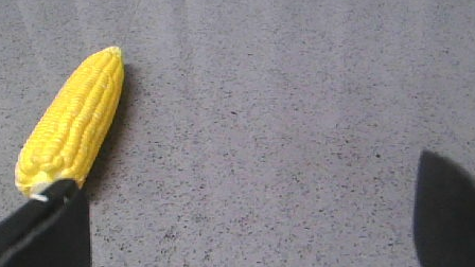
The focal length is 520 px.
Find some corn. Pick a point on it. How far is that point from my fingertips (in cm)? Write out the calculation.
Where the fingertips would meet: at (258, 212), depth ≈ 11.7 cm
Corn: at (60, 149), depth ≈ 35.3 cm
Forward = object depth − fingertip depth = 35.3 − 11.7 = 23.6 cm
Right of the fingertips ≈ -12.7 cm
Down from the fingertips ≈ 2.2 cm
Straight-line distance = √(forward² + right² + down²) = √(23.6² + (-12.7)² + 2.2²) = 26.9 cm
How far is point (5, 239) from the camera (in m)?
0.086
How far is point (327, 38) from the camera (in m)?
0.554
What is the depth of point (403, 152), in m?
0.407
